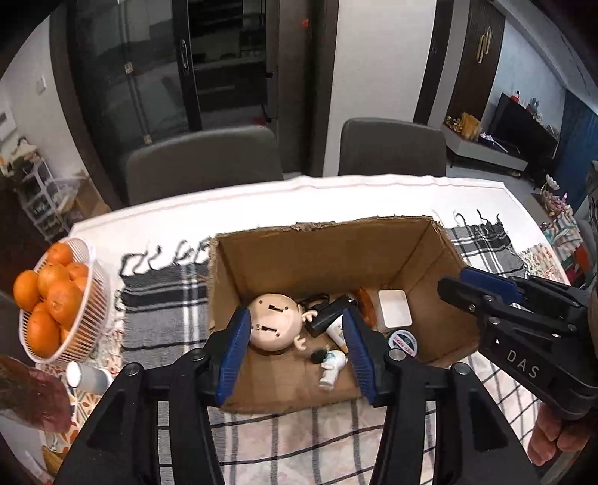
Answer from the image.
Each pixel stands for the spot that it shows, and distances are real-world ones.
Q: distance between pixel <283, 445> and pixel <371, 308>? Best guess: 211 mm.
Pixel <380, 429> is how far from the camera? About 211 mm from the camera.
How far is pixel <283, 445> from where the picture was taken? About 203 mm from the camera.
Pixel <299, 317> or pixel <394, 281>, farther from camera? Pixel <394, 281> is further.
